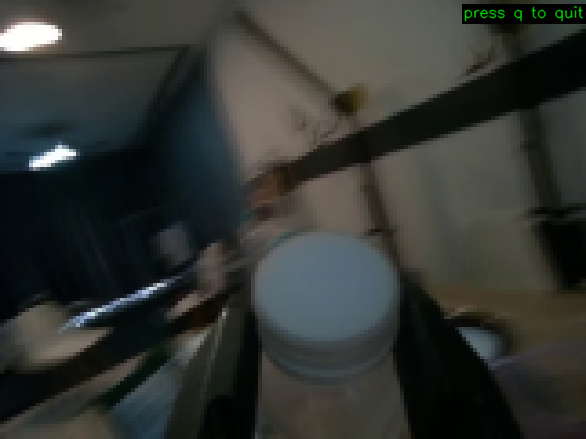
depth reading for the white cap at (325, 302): 8 cm
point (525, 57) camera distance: 82 cm
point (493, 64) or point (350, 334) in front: Point (350, 334)
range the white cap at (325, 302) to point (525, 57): 97 cm
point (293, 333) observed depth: 8 cm
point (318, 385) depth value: 8 cm
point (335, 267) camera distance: 9 cm
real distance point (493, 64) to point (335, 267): 98 cm
